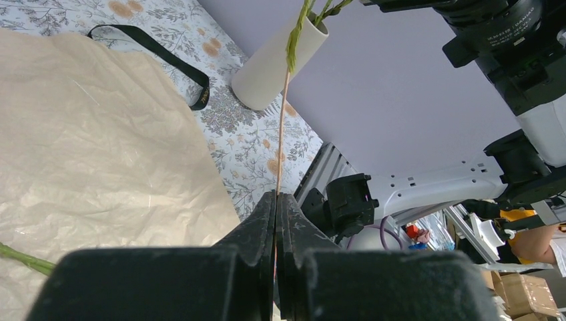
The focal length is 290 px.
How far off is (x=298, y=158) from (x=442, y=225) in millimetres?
676

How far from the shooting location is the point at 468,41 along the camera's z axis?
24.4 centimetres

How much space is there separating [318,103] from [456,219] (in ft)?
2.646

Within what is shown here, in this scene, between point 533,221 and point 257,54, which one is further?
point 533,221

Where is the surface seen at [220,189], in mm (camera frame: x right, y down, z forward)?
(-99, 40, 446)

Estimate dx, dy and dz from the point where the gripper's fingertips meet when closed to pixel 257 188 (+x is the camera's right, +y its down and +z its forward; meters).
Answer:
(-0.047, 0.027, 0.370)

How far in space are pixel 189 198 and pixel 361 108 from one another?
504mm

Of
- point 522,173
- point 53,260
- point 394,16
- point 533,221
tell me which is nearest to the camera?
point 53,260

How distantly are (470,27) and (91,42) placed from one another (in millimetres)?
468

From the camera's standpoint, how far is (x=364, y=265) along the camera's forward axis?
0.032 metres

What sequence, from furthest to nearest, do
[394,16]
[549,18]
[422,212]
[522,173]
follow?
[422,212] → [394,16] → [522,173] → [549,18]

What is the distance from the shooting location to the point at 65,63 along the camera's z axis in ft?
1.249

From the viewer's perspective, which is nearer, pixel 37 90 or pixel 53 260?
pixel 53 260

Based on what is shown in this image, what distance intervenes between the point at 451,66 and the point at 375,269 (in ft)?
2.382

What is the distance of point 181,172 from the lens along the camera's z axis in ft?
1.388

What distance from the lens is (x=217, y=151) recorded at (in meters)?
0.501

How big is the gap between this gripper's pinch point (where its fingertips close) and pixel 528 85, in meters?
0.252

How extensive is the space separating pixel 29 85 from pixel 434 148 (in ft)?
2.583

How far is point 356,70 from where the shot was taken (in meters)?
0.695

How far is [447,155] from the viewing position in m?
0.722

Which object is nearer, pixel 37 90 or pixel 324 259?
pixel 324 259

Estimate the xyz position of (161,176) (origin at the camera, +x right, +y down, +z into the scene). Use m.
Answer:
(-0.172, 0.018, 0.401)

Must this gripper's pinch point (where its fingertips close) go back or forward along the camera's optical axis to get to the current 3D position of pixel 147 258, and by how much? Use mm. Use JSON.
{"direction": "back", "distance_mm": 117}

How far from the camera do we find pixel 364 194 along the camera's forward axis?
454 millimetres

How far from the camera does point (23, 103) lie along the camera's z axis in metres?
0.325

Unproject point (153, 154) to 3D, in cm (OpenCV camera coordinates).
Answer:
(-18.7, -1.4, 40.9)

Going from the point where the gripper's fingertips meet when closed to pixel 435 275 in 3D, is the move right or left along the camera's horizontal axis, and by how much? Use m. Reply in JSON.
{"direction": "right", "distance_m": 0.019}
